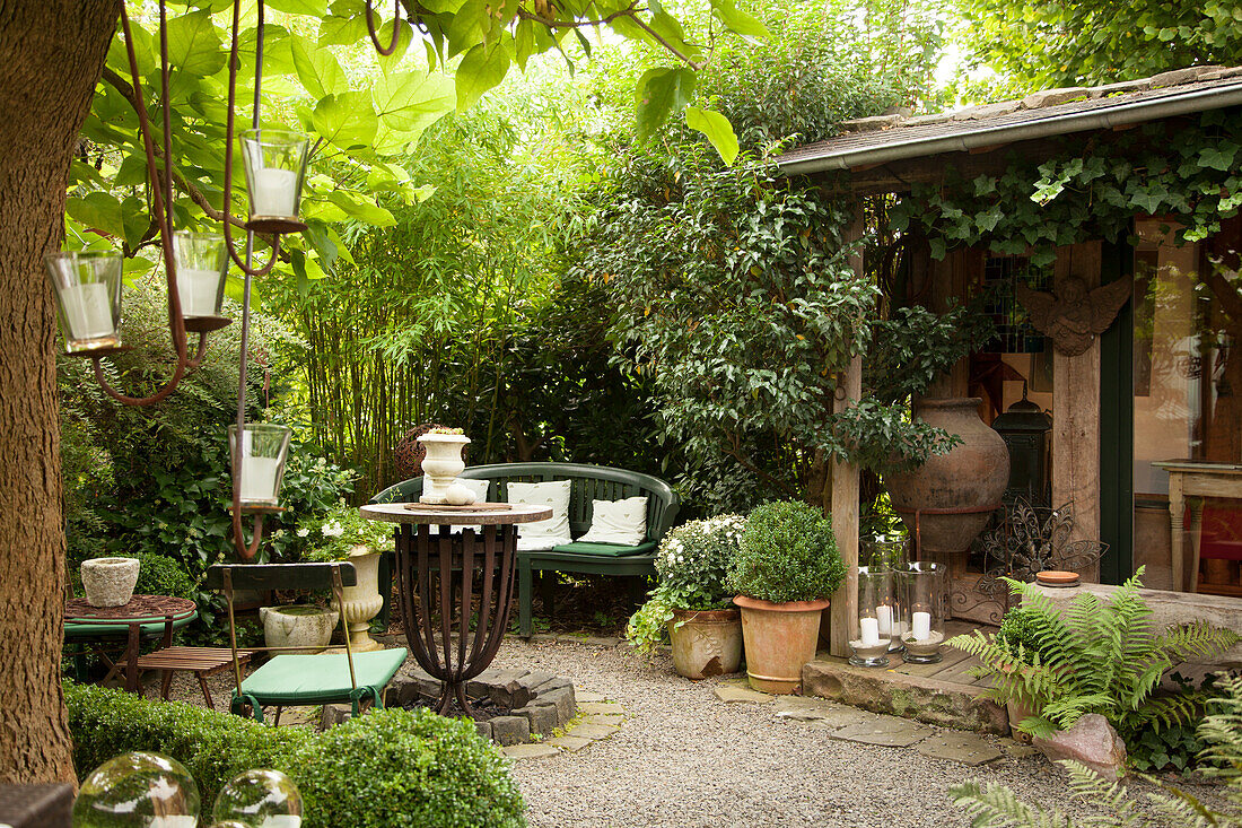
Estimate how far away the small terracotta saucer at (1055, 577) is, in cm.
456.2
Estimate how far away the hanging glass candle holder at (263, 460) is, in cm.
141.2
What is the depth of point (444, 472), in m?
4.46
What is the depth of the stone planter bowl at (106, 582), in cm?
441.8
